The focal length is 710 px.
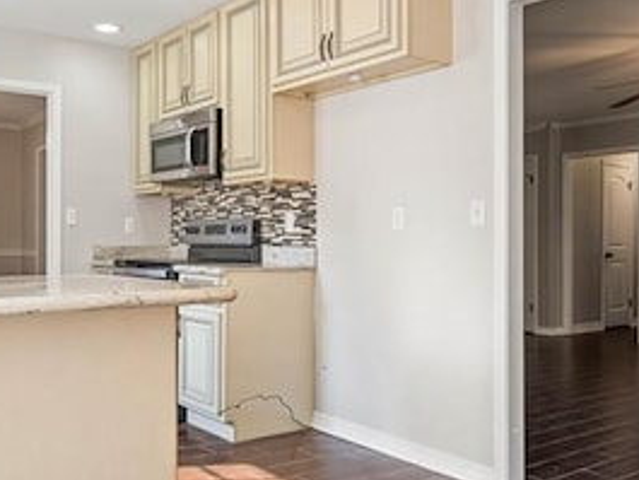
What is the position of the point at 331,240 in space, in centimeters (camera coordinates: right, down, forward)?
(4, 0, 390)

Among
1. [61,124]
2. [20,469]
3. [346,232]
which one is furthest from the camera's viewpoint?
[61,124]

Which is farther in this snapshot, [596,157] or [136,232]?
[596,157]

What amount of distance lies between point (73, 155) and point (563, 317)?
5.74 m

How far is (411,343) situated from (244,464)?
3.15ft

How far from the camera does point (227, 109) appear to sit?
162 inches

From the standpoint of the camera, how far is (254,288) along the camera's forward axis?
378cm

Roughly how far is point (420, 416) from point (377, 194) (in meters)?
1.08

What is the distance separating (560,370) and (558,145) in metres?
3.21

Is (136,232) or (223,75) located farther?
(136,232)

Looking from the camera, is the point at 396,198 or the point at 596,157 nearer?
the point at 396,198

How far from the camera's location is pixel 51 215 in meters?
4.60

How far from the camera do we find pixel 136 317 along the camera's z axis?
6.56ft

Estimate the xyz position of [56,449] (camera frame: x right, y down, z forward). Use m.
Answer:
(-0.72, 0.57, 1.84)

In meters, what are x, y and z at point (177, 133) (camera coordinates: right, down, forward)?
(-0.91, -0.67, 4.37)

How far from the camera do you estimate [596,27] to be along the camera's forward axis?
4.74 metres

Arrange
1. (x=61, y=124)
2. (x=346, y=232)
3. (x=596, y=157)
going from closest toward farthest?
(x=346, y=232)
(x=61, y=124)
(x=596, y=157)

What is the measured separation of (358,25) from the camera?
129 inches

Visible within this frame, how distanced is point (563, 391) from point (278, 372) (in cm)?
229

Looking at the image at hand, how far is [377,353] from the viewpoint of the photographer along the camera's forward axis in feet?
12.0

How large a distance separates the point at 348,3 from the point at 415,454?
2.11 m

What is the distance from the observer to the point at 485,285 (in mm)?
3155

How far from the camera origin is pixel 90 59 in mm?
4758
